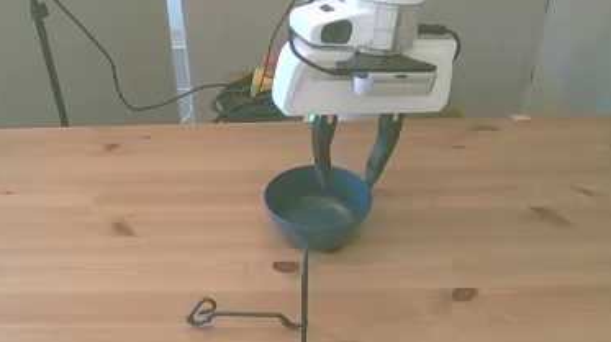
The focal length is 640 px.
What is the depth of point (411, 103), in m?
0.704
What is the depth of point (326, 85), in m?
0.659
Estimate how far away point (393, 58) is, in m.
0.657
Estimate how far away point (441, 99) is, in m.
0.714
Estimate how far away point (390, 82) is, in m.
0.683
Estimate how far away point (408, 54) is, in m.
0.673
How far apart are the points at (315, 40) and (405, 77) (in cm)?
12.7
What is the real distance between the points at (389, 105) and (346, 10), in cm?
12.1
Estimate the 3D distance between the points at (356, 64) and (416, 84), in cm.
8.0
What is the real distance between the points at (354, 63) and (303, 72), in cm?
5.8
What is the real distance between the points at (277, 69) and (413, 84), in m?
0.151
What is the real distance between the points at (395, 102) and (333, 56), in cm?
10.4
